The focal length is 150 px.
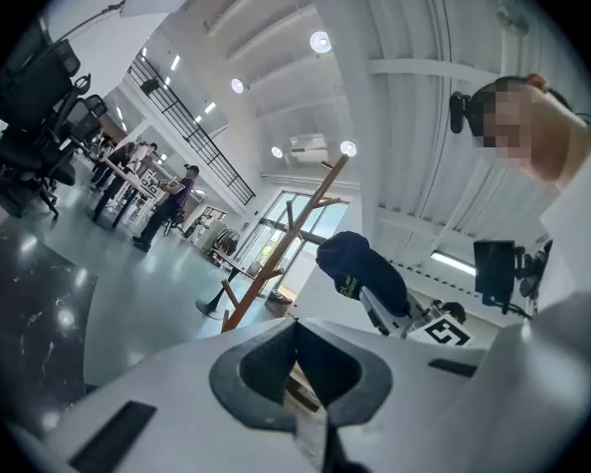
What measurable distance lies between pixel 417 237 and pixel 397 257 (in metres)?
0.98

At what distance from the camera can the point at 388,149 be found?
136.8 cm

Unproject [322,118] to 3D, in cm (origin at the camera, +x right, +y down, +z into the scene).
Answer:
(78.9, -341.3, 374.1)

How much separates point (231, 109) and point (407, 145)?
18.108 feet

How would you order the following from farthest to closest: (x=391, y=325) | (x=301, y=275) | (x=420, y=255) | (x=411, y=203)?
1. (x=301, y=275)
2. (x=420, y=255)
3. (x=411, y=203)
4. (x=391, y=325)

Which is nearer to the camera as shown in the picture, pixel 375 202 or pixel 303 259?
pixel 375 202

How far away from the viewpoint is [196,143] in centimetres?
403.2

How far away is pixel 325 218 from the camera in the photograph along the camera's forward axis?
4608mm

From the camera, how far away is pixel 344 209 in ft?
14.72

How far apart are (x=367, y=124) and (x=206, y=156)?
513.6 cm

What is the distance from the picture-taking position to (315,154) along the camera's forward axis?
455.4cm

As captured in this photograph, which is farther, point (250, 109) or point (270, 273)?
point (250, 109)

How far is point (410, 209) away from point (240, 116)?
19.108 ft

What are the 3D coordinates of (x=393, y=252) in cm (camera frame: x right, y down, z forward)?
(210.6, 32.6, 290.1)

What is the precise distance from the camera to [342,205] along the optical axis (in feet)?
15.04

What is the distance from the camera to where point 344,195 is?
447.1cm

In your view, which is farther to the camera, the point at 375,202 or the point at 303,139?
the point at 303,139

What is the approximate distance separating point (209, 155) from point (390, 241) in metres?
5.80

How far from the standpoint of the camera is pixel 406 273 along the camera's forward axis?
300.2cm

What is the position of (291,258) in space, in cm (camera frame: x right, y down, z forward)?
(-13.2, 64.9, 441.3)

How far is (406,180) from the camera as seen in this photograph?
1533 mm

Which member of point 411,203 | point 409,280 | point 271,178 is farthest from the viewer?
point 271,178

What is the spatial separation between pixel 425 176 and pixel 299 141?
13.483ft
